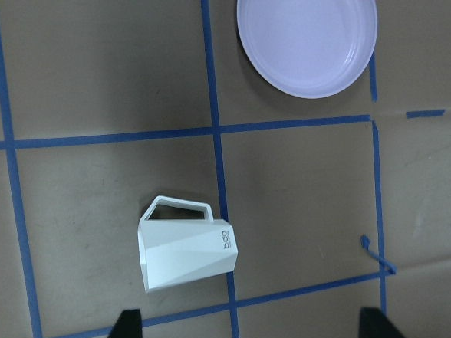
Distance from the jaw tips to the plate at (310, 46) along the approach axis? Roughly is fine.
=> approx. 341 millimetres
Compute the lateral displacement of the plate from the center of the fingertips. Roughly is fine.
=> 103 millimetres to the right
